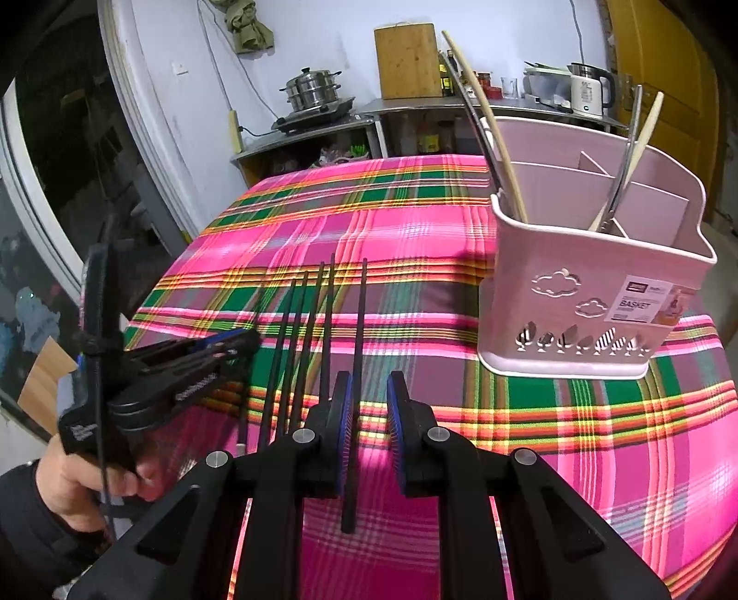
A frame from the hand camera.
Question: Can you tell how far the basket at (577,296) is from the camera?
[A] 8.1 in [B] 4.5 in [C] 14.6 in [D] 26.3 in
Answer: B

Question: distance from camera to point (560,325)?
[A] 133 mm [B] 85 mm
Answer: A

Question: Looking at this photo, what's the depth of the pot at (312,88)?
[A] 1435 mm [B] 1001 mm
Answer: B

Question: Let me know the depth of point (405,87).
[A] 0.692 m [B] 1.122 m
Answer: B

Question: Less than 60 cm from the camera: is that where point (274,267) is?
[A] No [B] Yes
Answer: B

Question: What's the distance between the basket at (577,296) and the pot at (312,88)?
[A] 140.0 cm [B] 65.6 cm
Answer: A

